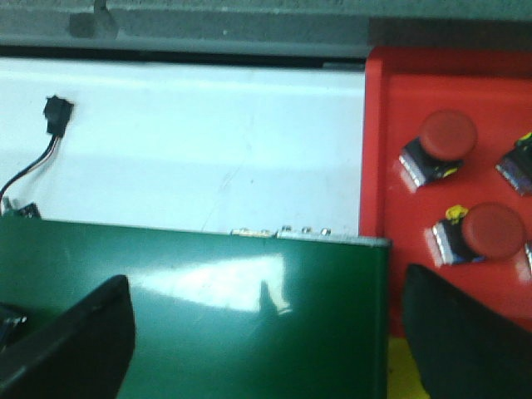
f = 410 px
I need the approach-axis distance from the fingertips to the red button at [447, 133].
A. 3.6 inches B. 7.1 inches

B

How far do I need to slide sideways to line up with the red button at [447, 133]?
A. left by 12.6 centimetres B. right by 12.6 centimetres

B

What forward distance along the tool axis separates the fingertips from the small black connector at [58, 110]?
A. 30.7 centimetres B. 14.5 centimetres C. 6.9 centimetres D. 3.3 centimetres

A

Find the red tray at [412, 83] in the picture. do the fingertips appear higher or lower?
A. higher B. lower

B

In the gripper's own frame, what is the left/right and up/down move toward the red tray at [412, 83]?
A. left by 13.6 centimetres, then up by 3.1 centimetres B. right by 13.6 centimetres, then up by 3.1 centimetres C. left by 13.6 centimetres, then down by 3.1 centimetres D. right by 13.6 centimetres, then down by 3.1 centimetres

B

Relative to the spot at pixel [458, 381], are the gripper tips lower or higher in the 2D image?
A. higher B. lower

A

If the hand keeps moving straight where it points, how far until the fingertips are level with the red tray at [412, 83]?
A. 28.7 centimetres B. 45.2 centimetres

A

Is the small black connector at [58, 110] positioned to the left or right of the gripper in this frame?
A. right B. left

B

